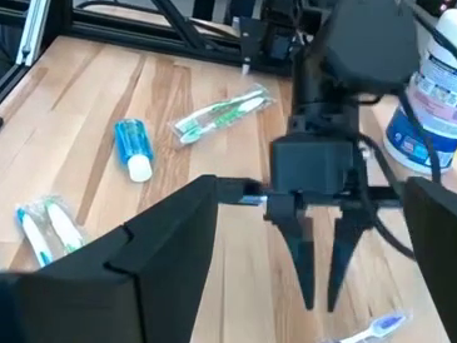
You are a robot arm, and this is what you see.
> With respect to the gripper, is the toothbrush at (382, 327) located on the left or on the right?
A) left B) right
B) right
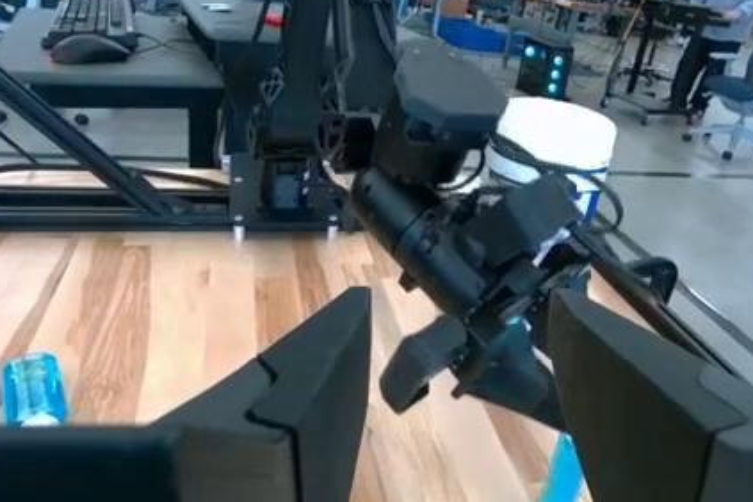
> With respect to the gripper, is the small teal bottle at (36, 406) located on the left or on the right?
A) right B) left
B) left
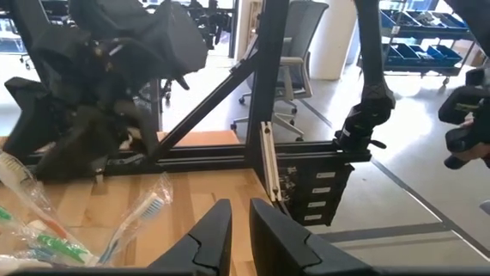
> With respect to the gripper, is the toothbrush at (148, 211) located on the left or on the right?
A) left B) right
A) left
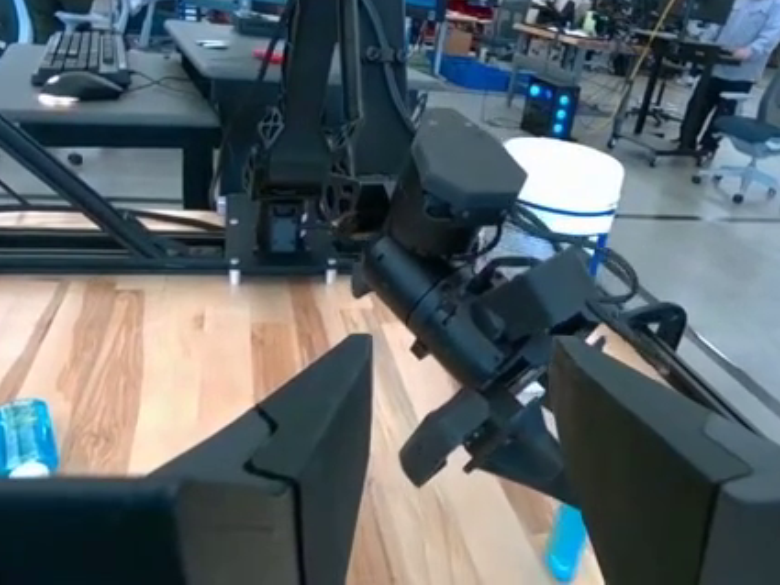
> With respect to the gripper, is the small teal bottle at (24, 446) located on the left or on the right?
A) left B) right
A) left
